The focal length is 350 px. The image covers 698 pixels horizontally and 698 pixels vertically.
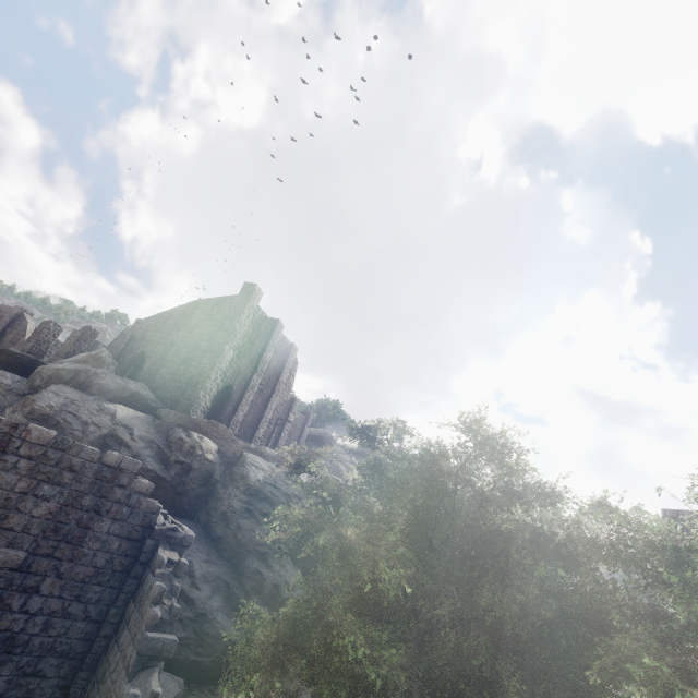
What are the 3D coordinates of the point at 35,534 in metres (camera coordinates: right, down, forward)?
(-8.49, 5.04, 9.45)

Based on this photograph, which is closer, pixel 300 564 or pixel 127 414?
pixel 300 564

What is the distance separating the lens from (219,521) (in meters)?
17.4

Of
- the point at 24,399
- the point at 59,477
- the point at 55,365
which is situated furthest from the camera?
the point at 55,365

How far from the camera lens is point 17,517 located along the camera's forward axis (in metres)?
9.30

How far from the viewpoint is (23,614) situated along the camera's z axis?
9.02 metres

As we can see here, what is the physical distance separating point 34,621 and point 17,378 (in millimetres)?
15439

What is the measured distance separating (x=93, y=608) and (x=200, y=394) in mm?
16143

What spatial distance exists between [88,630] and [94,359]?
16498mm

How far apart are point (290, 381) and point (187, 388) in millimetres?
14055

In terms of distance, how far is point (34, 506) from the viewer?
952cm

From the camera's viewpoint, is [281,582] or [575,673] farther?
[281,582]

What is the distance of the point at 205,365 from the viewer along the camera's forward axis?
1037 inches

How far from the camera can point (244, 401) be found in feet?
99.7

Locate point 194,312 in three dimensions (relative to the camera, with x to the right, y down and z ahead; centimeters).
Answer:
(-1324, -313, 2994)

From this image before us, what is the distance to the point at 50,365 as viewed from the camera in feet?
66.0

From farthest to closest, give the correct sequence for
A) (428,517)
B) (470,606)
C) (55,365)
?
(55,365), (428,517), (470,606)

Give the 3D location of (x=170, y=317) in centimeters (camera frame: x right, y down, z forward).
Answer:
(-1543, -269, 3020)

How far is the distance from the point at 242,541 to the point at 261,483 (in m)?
2.86

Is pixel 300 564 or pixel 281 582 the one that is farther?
pixel 300 564

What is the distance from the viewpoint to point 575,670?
6859 mm

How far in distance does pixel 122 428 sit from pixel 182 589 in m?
8.60

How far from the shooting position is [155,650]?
26.5 ft
